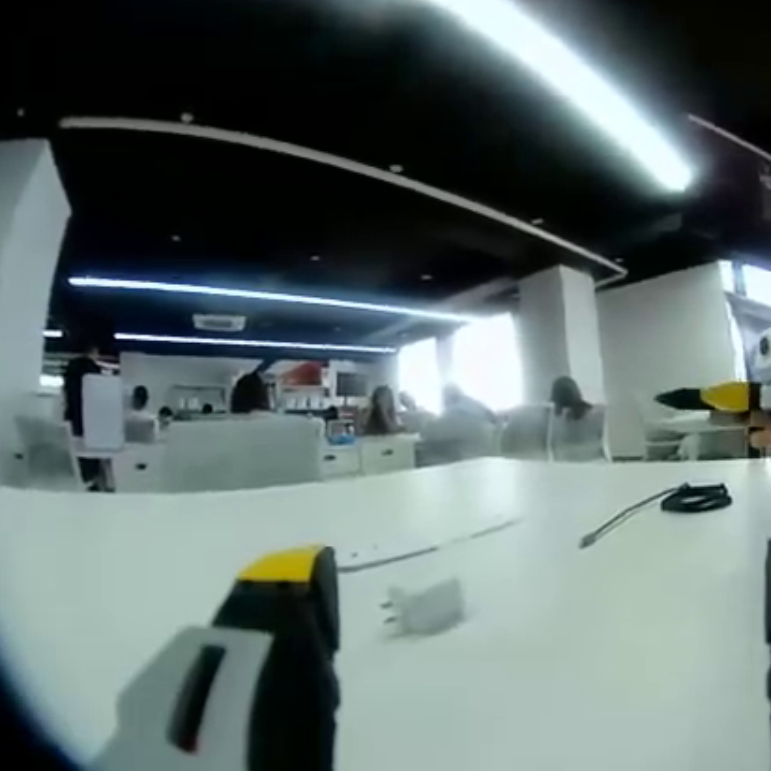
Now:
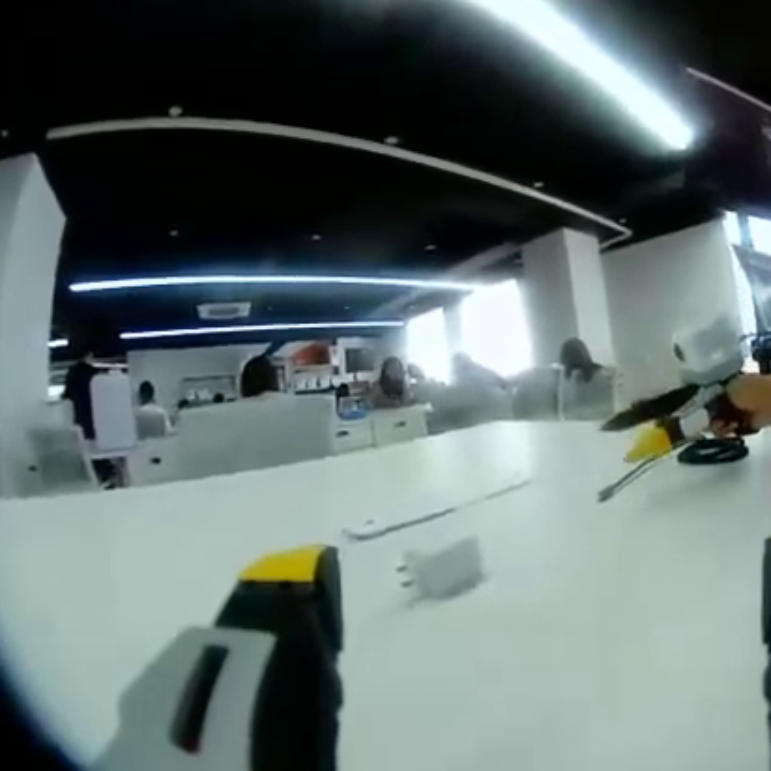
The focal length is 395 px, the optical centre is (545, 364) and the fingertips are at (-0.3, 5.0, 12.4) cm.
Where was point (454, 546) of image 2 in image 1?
[437, 586]
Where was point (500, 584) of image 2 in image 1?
[485, 621]
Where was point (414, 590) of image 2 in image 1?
[398, 626]
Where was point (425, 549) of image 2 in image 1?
[409, 587]
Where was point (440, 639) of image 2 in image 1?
[424, 672]
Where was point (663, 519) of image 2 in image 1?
[648, 562]
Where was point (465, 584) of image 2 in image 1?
[448, 622]
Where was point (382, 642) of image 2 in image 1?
[369, 671]
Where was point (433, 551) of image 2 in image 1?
[417, 589]
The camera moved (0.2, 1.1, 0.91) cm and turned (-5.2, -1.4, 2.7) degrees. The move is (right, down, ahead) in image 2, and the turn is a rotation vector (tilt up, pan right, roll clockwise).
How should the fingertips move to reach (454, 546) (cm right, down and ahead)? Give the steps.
Match in image 1: (437, 586)
Lens distortion: too large to triangulate
Depth by eye ≈ 25.1 cm
Right of the camera ≈ -6.4 cm
Down from the camera ≈ 12.7 cm
Offset = (right, down, depth) - fingertips = (-6.4, 12.7, 25.1) - (-0.3, 5.0, 12.4) = (-6.1, 7.7, 12.7) cm
Between the fingers? no
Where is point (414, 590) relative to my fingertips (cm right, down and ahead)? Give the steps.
Match in image 1: (398, 626)
Lens distortion: too large to triangulate
Depth by eye ≈ 24.2 cm
Right of the camera ≈ -9.5 cm
Down from the camera ≈ 16.4 cm
Offset = (right, down, depth) - fingertips = (-9.5, 16.4, 24.2) - (-0.3, 5.0, 12.4) = (-9.2, 11.4, 11.8) cm
Between the fingers? no
